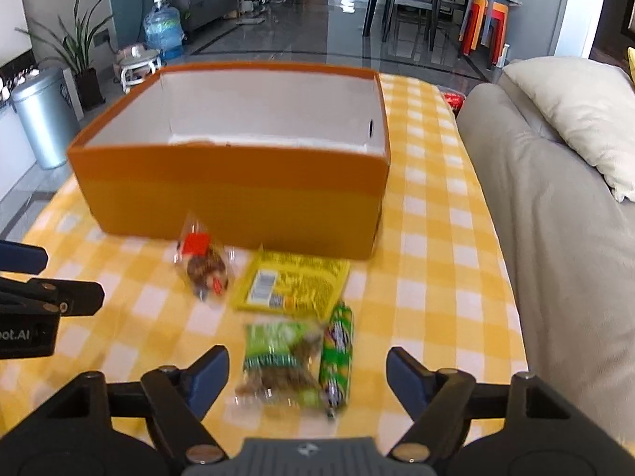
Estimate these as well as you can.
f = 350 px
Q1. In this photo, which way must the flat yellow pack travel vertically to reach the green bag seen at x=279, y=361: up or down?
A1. down

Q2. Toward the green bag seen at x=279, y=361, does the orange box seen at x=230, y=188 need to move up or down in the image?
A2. down

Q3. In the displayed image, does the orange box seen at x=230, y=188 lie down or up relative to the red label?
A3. up

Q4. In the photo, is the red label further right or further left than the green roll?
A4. left

